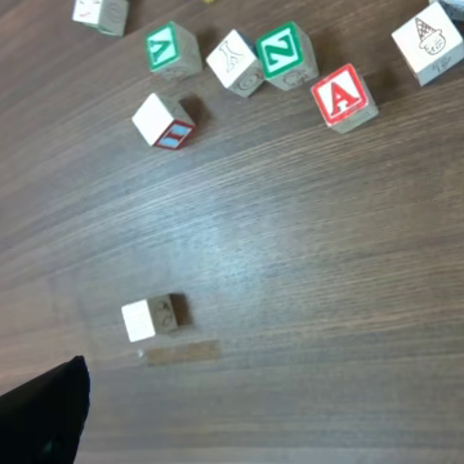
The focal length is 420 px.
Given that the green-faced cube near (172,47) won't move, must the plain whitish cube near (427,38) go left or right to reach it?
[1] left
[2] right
1
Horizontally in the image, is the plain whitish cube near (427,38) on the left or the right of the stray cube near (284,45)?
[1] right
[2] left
1
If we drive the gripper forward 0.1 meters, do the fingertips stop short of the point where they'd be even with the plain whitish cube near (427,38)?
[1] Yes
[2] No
1
